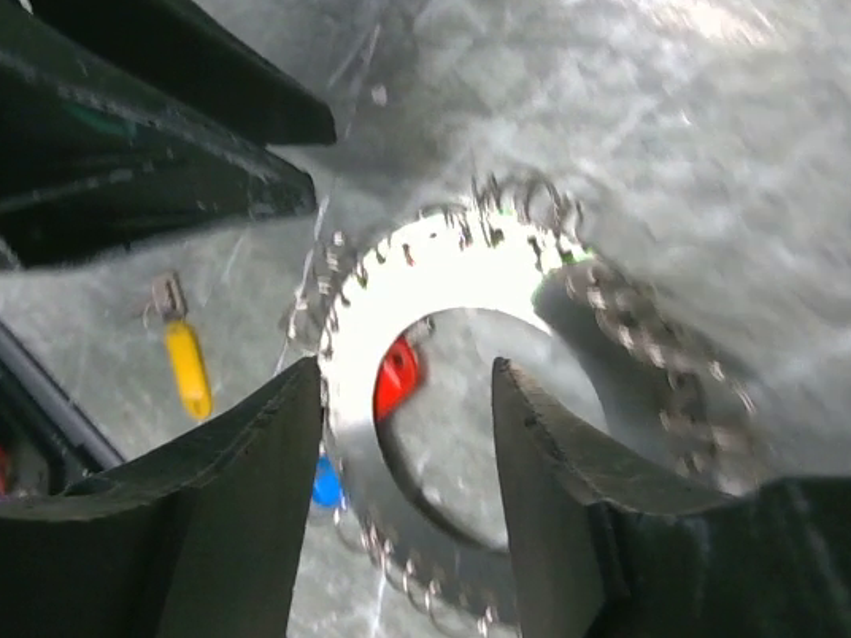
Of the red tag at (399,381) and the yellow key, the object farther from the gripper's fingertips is the yellow key.
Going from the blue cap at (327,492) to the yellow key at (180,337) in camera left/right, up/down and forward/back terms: 7.6 centimetres to the left, 6.2 centimetres up and 3.6 centimetres forward.
